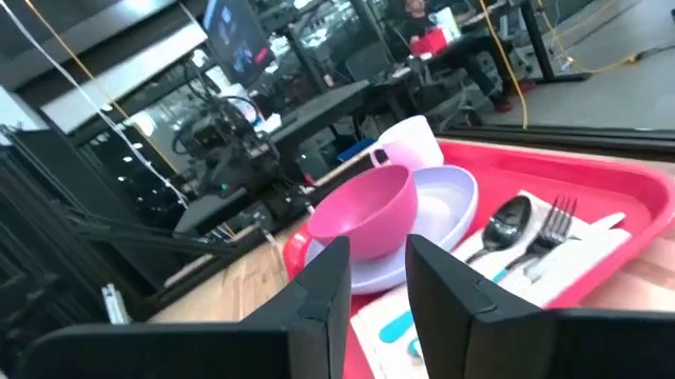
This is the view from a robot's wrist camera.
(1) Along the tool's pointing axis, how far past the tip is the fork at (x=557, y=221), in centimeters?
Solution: 19.3cm
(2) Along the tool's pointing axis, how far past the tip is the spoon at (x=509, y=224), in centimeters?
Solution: 21.3cm
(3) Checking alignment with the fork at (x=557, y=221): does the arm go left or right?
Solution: Right
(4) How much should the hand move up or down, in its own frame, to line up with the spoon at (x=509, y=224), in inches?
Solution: Down 3.8in
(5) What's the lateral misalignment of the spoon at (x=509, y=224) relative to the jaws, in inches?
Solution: Right 6.1in
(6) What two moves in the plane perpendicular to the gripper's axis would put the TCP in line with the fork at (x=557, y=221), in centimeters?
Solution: Right 19.0cm and down 8.4cm
